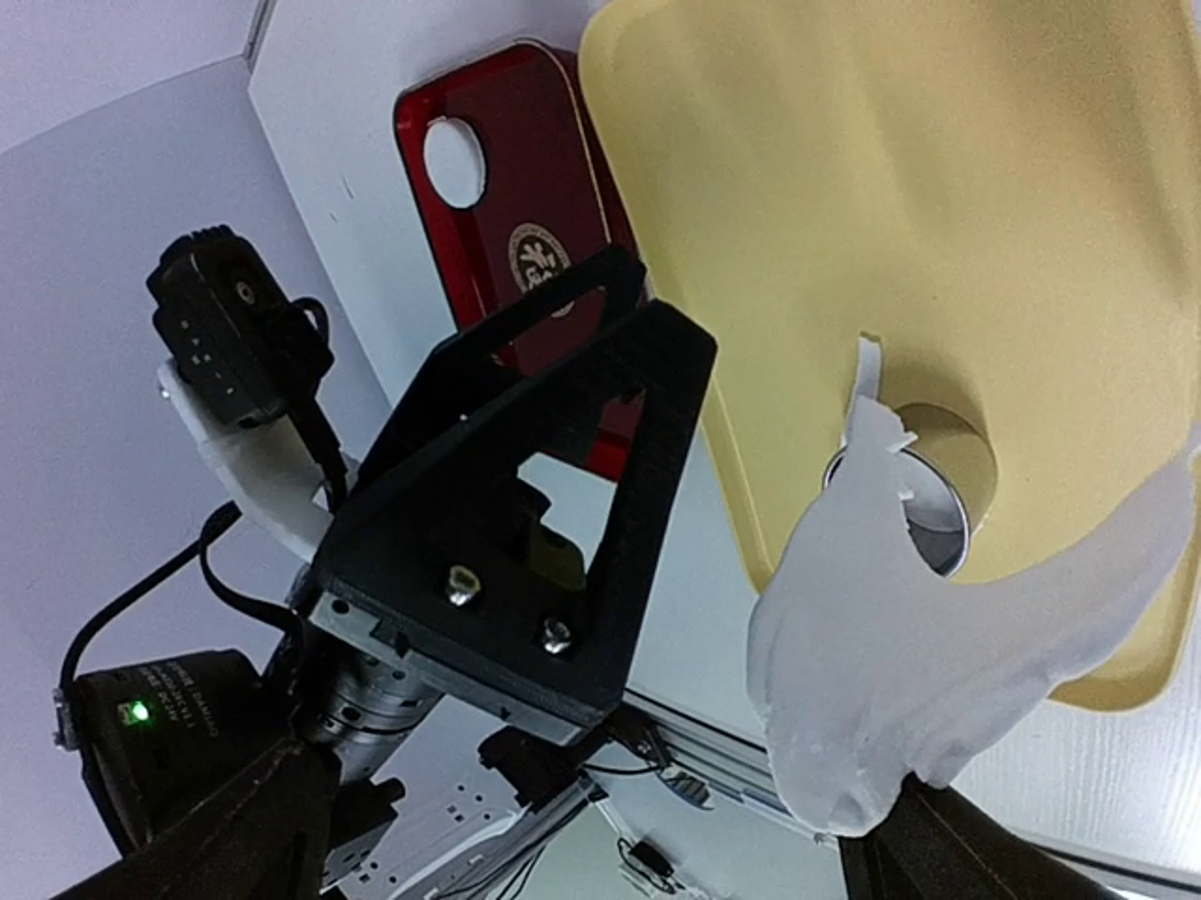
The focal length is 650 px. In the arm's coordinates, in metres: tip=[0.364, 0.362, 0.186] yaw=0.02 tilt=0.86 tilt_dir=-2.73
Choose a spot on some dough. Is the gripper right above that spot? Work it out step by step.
Dough: at (901, 677)
Spot straight below the gripper: (993, 346)
Gap right in the image ≈ 0.026 m, after correcting for the viewing angle (in raw pixels, the point is left of the landing spot)
Gap up in the image ≈ 0.021 m, after correcting for the viewing angle (in raw pixels, the point is below the landing spot)
Image right, in the arm's axes = (cos(yaw), sin(yaw)) = (cos(0.02), sin(0.02)) = (1.000, 0.020)
Image up, in the arm's axes = (-sin(yaw), cos(yaw)) = (-0.020, 1.000)
Move = gap right × image right + gap up × image up = 0.026 × (1.000, 0.020) + 0.021 × (-0.020, 1.000) = (0.026, 0.022) m
Goal = tip + move = (0.364, 0.362) + (0.026, 0.022) = (0.390, 0.384) m
Length of the move = √(0.026² + 0.022²) = 0.034 m
Lined up (within 0.02 m)? 0.034 ≥ 0.02, so no
